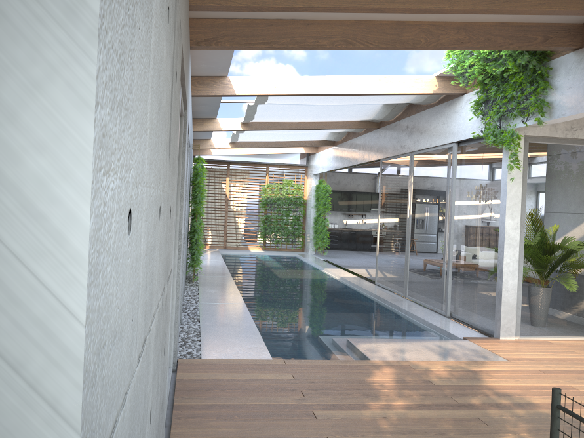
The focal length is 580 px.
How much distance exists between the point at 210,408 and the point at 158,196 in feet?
10.5

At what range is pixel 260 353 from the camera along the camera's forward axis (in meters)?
6.34

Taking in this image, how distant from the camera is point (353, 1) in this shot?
4596mm

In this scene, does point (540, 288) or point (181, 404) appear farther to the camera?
point (540, 288)

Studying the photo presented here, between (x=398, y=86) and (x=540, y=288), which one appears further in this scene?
(x=398, y=86)

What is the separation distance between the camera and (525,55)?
665 centimetres

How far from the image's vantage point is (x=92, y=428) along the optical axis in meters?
0.68

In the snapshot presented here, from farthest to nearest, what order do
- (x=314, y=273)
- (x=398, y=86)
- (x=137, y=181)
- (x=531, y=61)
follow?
1. (x=314, y=273)
2. (x=398, y=86)
3. (x=531, y=61)
4. (x=137, y=181)

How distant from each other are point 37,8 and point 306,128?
1225 centimetres

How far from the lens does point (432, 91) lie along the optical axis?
8.73 meters

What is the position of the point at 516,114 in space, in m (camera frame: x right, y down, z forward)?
(2.83, -1.32, 7.41)

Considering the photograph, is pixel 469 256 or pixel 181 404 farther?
pixel 469 256

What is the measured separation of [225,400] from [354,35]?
368 cm

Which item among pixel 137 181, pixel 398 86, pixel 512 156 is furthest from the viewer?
pixel 398 86

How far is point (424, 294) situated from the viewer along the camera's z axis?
10.1m

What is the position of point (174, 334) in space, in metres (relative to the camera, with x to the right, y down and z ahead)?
(-1.12, 1.09, 5.49)

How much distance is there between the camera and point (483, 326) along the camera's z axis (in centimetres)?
824

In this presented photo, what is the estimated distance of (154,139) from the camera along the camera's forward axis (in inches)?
56.7

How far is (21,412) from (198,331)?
6.80m

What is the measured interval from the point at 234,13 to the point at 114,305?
5087mm

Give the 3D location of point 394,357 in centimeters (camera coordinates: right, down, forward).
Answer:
(113, 151, 644)

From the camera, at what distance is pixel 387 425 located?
4369mm

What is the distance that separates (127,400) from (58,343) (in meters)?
0.52
